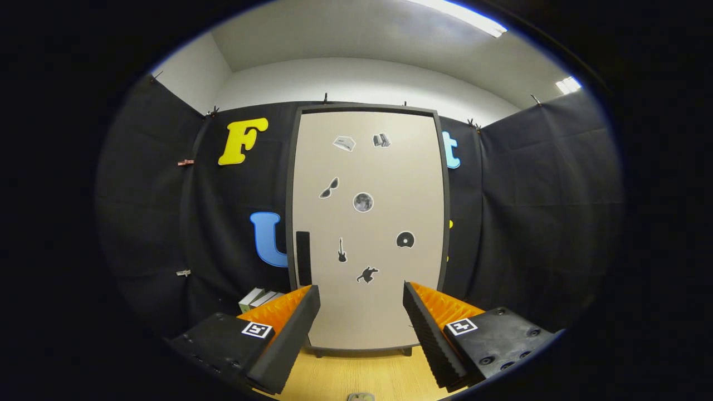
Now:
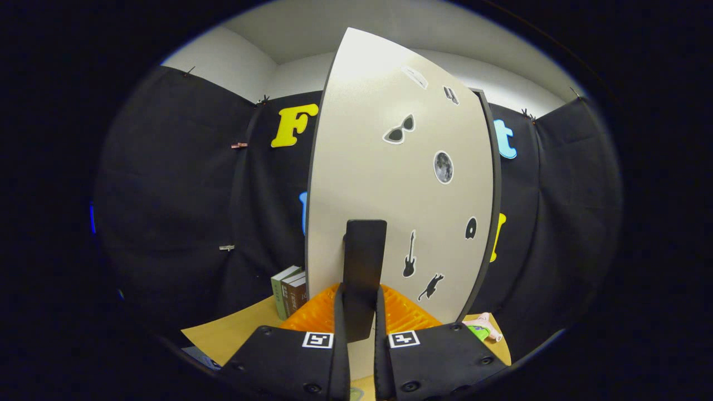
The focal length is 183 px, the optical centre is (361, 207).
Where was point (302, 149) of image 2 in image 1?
[249, 166]
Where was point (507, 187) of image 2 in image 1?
[451, 195]
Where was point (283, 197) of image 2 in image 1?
[233, 218]
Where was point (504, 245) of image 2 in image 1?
[456, 247]
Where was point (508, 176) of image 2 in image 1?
[453, 185]
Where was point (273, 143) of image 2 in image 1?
[220, 161]
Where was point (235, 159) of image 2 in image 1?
[182, 178]
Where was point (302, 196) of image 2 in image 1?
[253, 217]
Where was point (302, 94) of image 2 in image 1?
[253, 107]
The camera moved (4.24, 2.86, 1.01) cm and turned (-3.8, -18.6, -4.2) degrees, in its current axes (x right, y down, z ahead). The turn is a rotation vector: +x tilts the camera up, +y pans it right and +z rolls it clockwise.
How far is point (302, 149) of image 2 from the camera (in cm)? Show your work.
Match in image 1: (249, 166)
Lens distortion: too large to triangulate
Depth by eye ≈ 89.1 cm
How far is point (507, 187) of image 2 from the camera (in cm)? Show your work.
Match in image 1: (451, 195)
Lens distortion: too large to triangulate
Depth by eye ≈ 69.7 cm
